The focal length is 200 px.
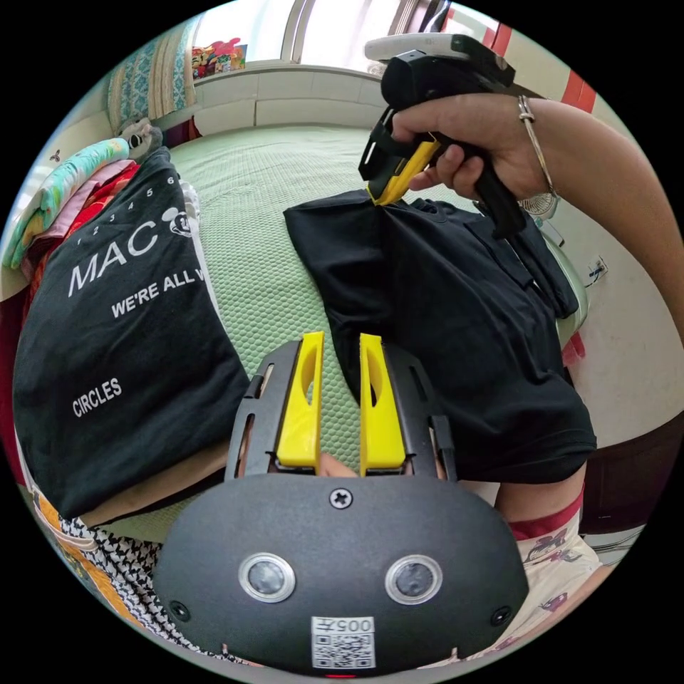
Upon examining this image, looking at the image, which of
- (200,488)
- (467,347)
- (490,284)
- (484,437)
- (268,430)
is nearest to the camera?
(268,430)

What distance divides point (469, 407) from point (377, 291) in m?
0.205

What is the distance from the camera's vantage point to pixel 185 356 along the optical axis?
5.41 inches

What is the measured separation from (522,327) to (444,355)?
21.7 centimetres

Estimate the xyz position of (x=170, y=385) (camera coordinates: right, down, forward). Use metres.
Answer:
(-0.145, 0.033, 0.127)

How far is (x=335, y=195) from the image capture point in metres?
0.357

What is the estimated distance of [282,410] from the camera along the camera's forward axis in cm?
7.7

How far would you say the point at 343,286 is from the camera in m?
0.251

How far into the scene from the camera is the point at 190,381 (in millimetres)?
138

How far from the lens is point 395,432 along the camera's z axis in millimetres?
72

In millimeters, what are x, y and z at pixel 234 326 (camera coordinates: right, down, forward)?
(-134, -24, 221)

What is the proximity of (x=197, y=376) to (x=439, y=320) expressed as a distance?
0.299 metres

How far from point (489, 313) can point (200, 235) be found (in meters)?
0.521

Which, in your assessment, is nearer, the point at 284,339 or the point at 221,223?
the point at 284,339

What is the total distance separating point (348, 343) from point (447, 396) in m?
0.144

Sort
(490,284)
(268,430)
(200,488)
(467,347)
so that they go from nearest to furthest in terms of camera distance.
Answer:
(268,430), (200,488), (467,347), (490,284)

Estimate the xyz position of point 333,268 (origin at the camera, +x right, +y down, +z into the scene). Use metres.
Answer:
(-0.014, -0.103, 0.254)

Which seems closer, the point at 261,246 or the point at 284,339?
the point at 284,339

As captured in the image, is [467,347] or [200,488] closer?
[200,488]

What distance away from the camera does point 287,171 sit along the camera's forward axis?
1.280ft

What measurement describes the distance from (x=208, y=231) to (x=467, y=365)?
0.470 m

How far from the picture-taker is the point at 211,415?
13.6 centimetres

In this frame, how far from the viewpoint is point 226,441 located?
143 mm
